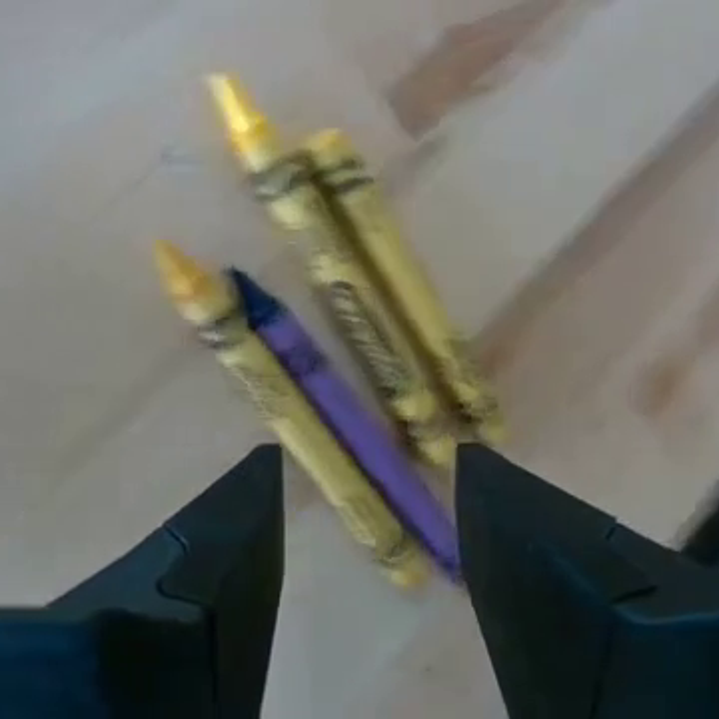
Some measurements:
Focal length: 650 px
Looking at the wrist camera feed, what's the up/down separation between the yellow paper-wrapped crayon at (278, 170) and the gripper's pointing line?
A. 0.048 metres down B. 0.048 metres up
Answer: B.
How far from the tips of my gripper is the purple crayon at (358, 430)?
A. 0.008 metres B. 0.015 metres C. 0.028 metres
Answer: C.
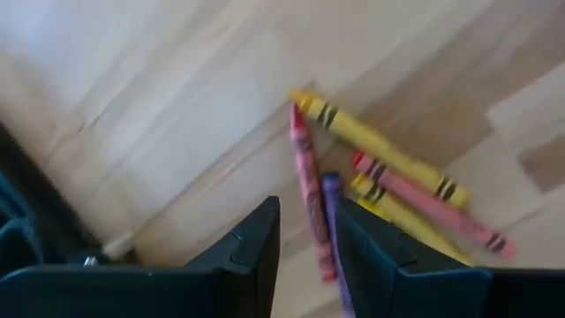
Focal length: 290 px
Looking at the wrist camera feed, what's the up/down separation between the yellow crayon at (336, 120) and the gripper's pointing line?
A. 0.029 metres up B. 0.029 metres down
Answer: A.
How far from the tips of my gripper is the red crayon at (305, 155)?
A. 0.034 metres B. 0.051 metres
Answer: A.
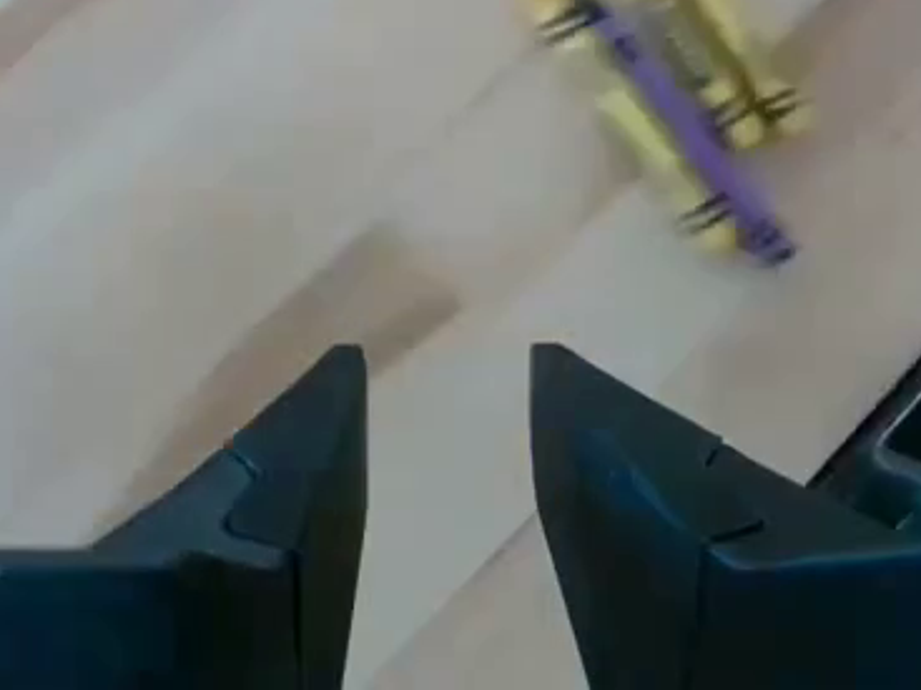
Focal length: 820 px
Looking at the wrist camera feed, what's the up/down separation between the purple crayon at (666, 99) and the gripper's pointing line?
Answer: 0.018 metres up.
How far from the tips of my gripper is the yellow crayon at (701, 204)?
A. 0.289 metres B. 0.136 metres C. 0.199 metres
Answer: B.
